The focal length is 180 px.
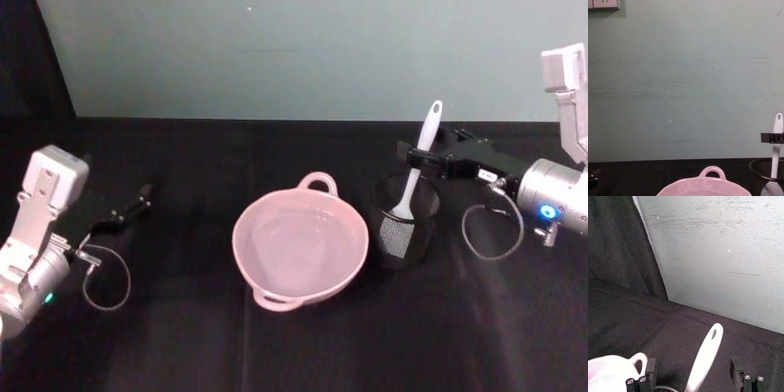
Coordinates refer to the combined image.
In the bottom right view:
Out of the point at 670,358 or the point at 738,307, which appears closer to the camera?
the point at 670,358

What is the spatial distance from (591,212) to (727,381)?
2.718ft

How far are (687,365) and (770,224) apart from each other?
469 mm

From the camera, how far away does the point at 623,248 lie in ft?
2.881

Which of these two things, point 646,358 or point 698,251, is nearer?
point 646,358

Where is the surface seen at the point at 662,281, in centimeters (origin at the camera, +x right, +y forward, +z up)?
(-13.3, 100.1, 7.1)

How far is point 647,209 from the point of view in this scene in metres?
0.809

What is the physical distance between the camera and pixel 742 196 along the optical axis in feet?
1.808

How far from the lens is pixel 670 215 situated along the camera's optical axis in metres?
0.749

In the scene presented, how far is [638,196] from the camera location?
0.803 metres

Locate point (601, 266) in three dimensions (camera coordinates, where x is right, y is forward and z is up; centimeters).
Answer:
(-41.2, 86.9, 13.7)

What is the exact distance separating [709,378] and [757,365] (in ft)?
0.280

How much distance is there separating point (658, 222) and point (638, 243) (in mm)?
141

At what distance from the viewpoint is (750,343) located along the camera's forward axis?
34.9 cm

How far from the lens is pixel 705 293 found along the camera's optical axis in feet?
2.864

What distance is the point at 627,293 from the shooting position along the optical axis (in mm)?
649

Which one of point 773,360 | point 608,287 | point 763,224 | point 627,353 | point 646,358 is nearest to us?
point 646,358
